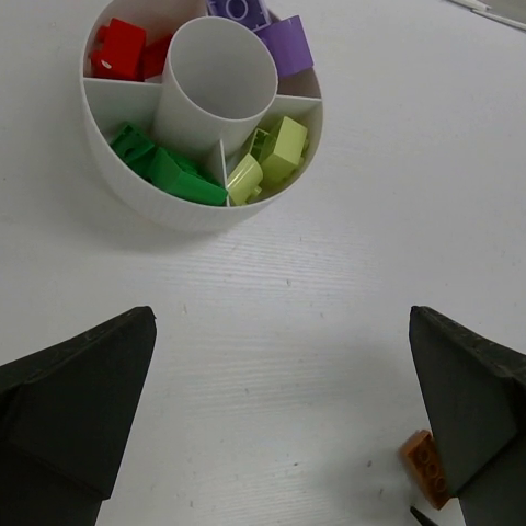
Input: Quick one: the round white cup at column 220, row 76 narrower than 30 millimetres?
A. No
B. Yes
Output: A.
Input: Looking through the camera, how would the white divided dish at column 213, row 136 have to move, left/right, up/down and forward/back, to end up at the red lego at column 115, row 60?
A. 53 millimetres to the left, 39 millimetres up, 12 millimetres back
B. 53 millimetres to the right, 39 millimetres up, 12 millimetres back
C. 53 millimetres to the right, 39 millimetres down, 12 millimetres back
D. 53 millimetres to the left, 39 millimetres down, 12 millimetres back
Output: A.
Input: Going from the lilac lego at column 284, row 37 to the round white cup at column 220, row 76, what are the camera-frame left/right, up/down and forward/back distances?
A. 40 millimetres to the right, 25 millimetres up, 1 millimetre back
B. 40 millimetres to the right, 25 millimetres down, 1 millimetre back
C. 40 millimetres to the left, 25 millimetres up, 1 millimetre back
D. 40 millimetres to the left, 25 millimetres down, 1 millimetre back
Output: D.
